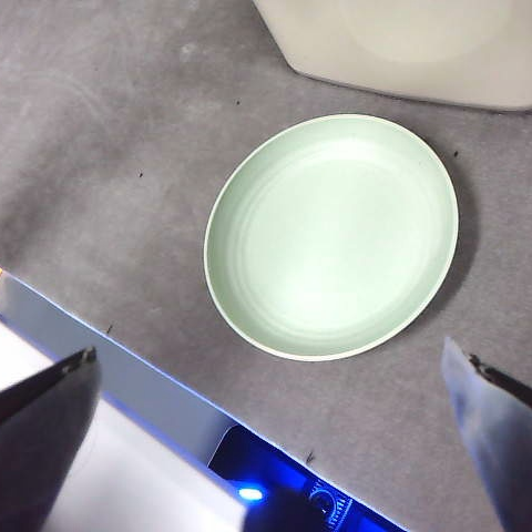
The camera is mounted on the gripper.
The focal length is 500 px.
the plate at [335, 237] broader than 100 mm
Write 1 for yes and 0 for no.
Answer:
1
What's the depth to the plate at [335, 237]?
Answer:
It's roughly 39.6 cm from the lens.
